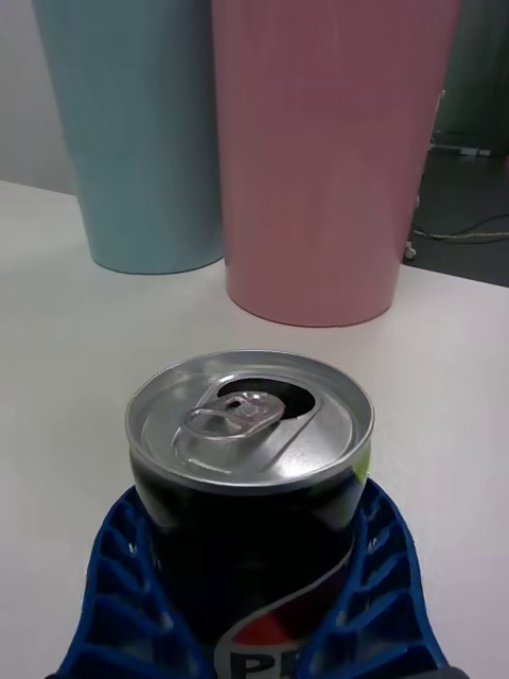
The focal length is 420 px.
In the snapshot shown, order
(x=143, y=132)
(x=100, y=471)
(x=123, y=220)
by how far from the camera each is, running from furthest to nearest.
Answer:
(x=123, y=220), (x=143, y=132), (x=100, y=471)

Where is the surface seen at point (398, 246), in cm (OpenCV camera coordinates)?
(10.9, -7.1, 30.6)

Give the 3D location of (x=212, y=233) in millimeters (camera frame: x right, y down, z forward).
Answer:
(-36, -105, 403)

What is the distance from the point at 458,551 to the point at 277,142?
0.235 meters

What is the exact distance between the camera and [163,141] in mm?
334

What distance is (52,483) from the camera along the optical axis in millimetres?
198

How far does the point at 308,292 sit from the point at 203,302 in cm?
9.5

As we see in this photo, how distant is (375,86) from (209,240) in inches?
8.26

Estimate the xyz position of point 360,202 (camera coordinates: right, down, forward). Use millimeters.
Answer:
(70, -91, 267)

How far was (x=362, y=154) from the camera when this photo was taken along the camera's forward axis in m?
0.250

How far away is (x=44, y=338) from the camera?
304 mm

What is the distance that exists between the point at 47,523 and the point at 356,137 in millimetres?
259

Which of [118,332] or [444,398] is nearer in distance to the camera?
[444,398]

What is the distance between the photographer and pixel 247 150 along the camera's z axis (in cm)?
26.8

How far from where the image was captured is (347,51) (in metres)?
0.219

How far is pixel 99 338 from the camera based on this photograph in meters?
0.304

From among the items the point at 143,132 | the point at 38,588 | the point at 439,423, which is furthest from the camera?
the point at 143,132

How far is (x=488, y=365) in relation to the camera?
0.279m

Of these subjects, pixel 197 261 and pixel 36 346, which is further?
pixel 197 261

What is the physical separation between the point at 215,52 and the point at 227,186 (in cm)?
8.2

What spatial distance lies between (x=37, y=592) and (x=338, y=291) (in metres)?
0.244

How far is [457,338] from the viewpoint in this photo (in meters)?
0.307

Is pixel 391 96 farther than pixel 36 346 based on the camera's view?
No
